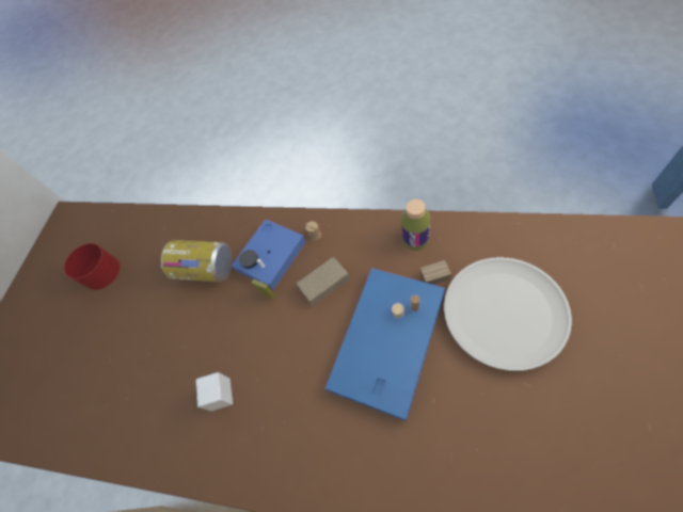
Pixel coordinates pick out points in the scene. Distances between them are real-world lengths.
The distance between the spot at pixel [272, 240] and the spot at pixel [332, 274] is 14.5 centimetres.
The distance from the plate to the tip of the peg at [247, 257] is 1.1 centimetres.
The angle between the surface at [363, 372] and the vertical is 90°.
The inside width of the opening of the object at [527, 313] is 18.2 centimetres.
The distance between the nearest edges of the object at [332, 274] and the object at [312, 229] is 6.6 centimetres.
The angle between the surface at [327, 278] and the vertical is 89°.
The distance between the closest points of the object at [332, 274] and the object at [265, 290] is 4.5 centimetres.
